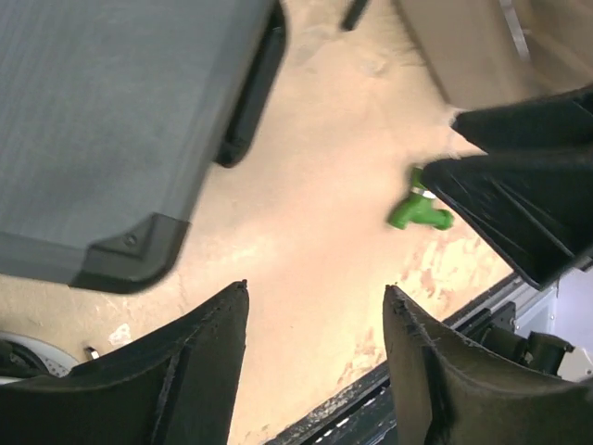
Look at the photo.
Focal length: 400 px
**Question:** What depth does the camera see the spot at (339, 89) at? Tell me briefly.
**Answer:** The spot at (339, 89) has a depth from the camera of 388 mm.

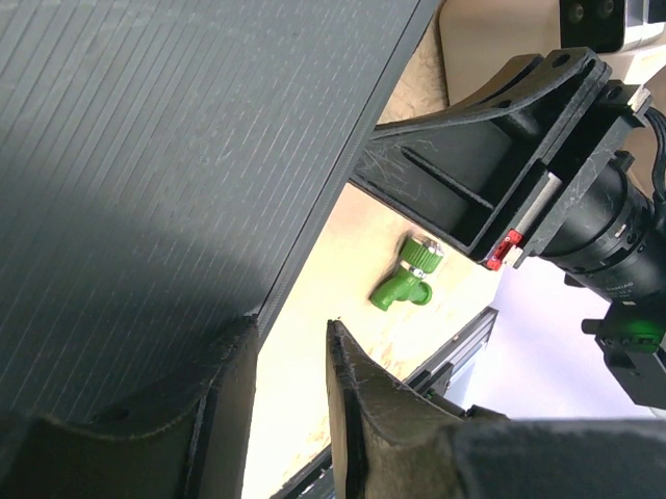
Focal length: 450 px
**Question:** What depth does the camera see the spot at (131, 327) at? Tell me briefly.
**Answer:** The spot at (131, 327) has a depth from the camera of 112 mm.

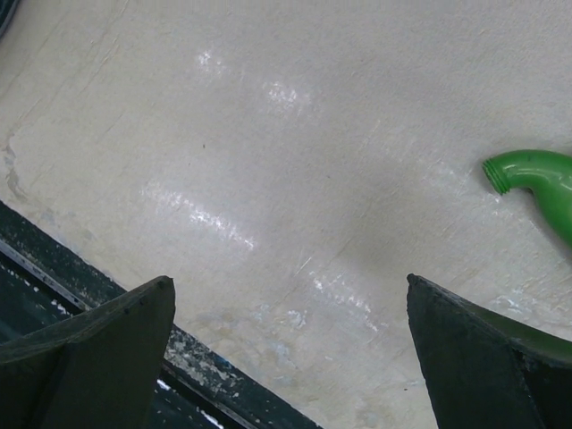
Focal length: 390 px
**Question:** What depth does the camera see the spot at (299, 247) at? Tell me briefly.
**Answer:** The spot at (299, 247) has a depth from the camera of 235 mm.

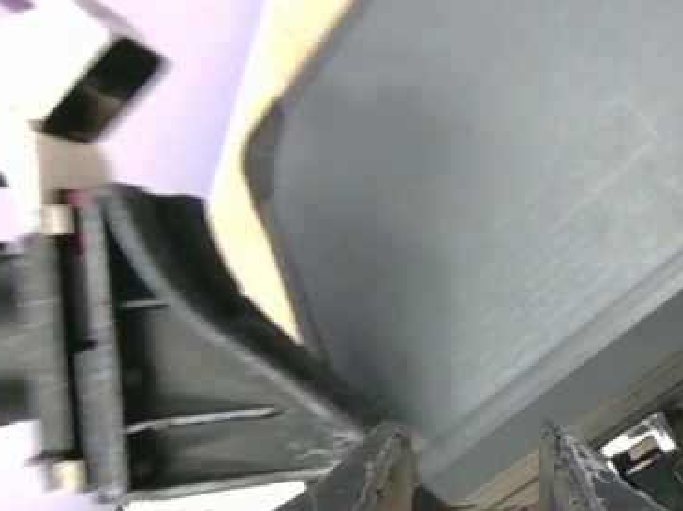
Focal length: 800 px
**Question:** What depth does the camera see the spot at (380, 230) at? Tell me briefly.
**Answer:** The spot at (380, 230) has a depth from the camera of 315 mm.

